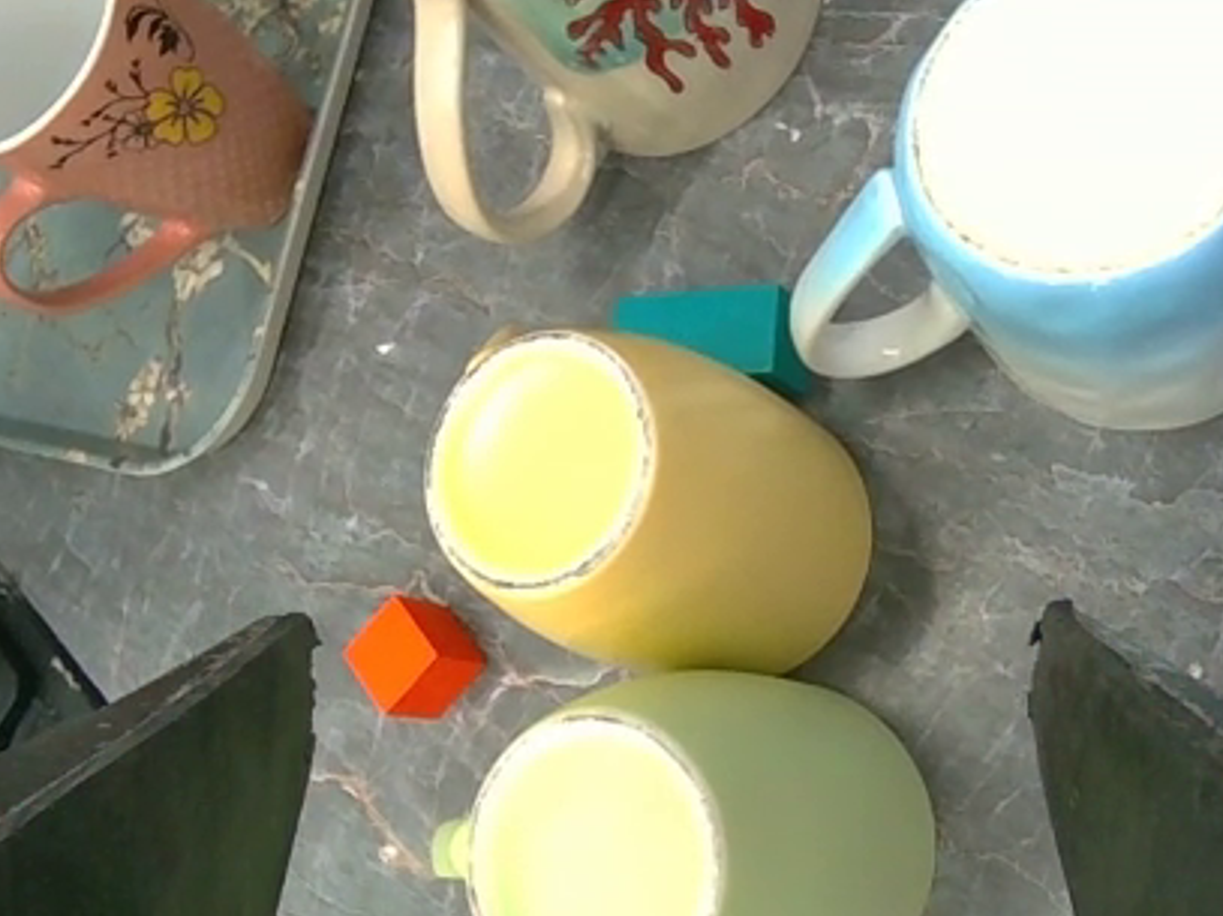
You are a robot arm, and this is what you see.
If this image were projected onto a thin translucent screen, which side of the blue-grey mug at (x=1110, y=190) would the yellow mug at (x=641, y=497) seem to be on, right or left, to someone standing behind the screen?
right

Which piece, left or right, would the blue-grey mug at (x=1110, y=190) land in if the picture were sliced top to bottom at a point between the blue-grey mug at (x=1110, y=190) and the yellow mug at (x=641, y=497)?
right

Which would need the larger protective sleeve, the small wooden block at (x=413, y=653) or the yellow mug at (x=641, y=497)?
the yellow mug

Suppose the small wooden block at (x=413, y=653) gets bumped leftward in the photo. Does that move it toward the centre?
no

Would a line sliding down from the top of the photo reach the yellow mug at (x=641, y=497) before the blue-grey mug at (x=1110, y=190)?
no

Which half of the picture (left or right) would you mask so that the small wooden block at (x=413, y=653) disappears?
left

